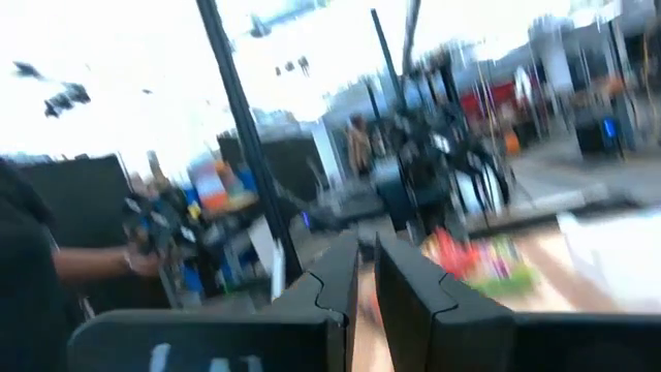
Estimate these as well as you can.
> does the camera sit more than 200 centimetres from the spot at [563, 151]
yes
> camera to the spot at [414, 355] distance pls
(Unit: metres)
around 0.072 metres
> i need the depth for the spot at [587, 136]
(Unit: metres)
around 3.921 metres
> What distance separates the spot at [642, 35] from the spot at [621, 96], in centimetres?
around 67.1 centimetres
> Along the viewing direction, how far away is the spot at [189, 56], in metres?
around 3.855 metres
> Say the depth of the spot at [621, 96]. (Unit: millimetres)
around 3949 millimetres
